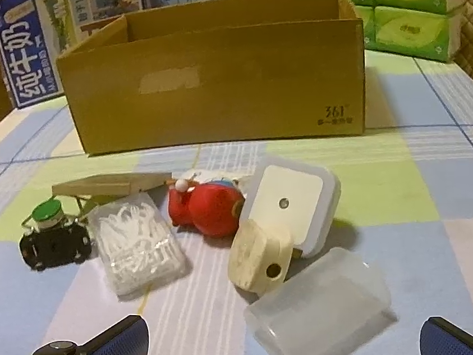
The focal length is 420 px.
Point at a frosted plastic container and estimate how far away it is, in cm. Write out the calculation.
Position in the image: (333, 306)
Endpoints: (267, 351), (382, 273)
Size in the image = sqrt((382 - 267)**2 + (351 - 273)**2) = 139 px
True size ~ 8.2 cm
Depth = focal length * true size / size in the image = 420 * 8.2 / 139 = 24.8 cm
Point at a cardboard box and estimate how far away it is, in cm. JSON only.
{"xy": [264, 65], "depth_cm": 39.5}
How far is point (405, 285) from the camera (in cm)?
27.0
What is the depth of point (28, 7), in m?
0.542
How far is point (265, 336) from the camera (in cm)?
23.3
